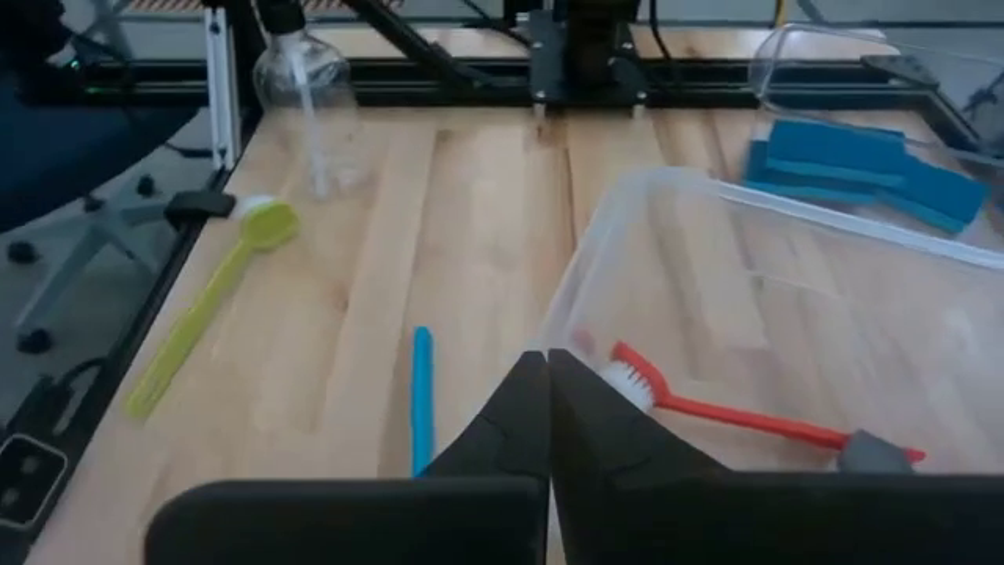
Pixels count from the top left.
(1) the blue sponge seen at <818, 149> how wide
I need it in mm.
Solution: 46
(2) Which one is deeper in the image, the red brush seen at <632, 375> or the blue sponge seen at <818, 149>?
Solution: blue sponge
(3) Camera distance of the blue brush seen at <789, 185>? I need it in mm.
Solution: 458
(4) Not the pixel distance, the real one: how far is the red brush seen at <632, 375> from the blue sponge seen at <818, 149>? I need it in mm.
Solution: 304
